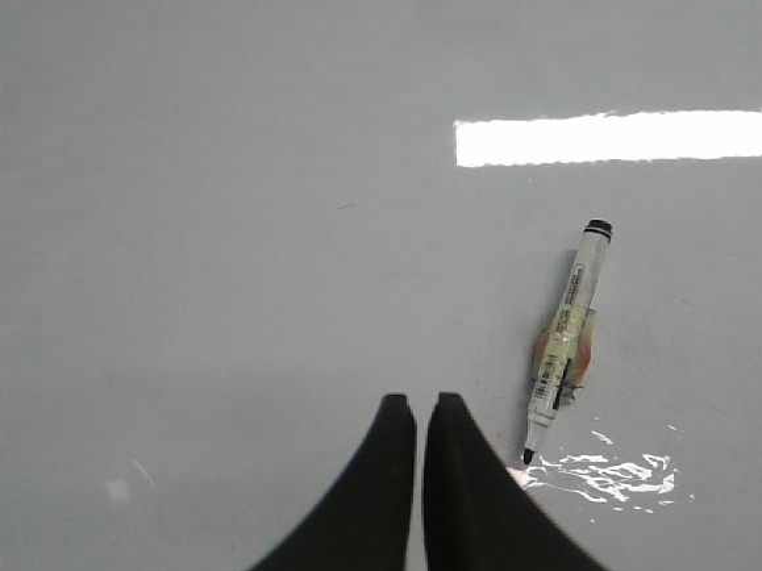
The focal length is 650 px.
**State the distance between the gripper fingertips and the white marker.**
approx. 243 millimeters

